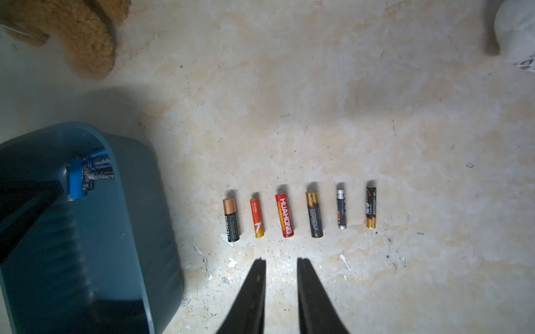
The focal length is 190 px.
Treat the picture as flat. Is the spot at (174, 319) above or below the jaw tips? Below
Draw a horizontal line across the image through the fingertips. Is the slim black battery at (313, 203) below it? No
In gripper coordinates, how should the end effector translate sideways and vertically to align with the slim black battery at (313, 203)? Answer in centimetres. Right by 4.0 centimeters, then down by 4.4 centimeters
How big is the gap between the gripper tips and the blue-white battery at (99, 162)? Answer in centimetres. Approx. 27.4 centimeters
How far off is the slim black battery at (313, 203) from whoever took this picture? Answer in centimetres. Approx. 21.1 centimeters
